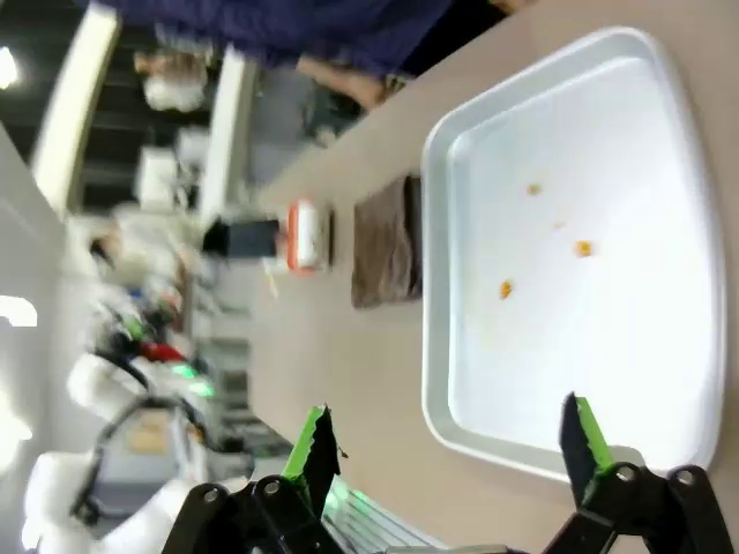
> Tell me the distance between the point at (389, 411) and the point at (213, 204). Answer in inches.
66.0 in
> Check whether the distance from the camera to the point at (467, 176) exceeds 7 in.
yes
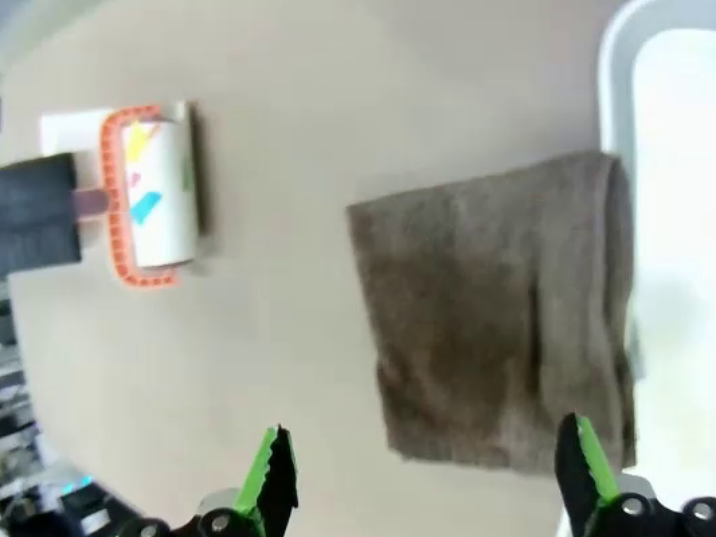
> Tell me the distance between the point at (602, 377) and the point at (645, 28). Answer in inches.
6.6 in
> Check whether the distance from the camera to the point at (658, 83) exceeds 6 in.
yes
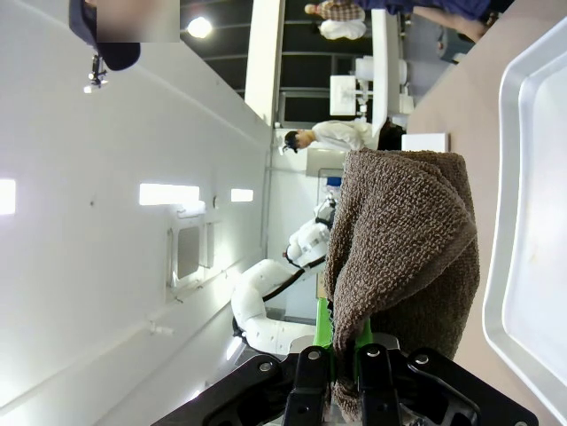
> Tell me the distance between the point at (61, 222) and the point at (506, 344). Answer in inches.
83.3 in
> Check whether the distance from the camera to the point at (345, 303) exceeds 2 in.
yes
